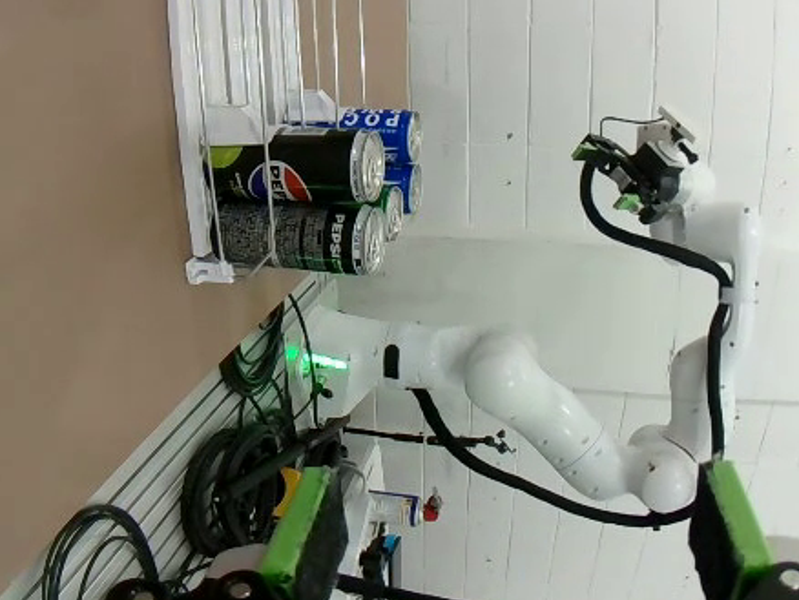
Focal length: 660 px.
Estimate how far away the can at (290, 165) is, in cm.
51.0
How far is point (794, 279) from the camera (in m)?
1.85
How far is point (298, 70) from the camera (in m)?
0.66
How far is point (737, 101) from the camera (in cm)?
173.5
